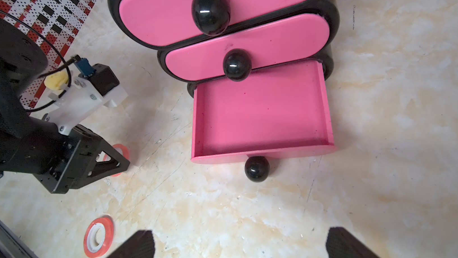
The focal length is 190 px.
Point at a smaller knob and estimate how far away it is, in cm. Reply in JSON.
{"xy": [237, 61], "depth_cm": 19.4}
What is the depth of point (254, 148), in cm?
26.0
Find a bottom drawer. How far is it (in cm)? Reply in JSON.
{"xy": [265, 115], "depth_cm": 26.7}
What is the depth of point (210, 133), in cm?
28.4
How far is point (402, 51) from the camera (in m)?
0.24
